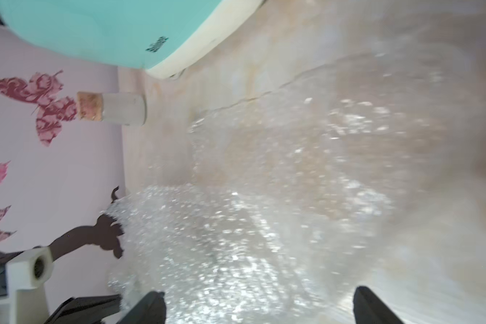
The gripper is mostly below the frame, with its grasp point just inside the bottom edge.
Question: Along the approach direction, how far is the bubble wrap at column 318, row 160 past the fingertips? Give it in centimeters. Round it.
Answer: 11 cm

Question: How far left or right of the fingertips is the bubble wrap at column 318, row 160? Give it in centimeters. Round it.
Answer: Right by 4 cm

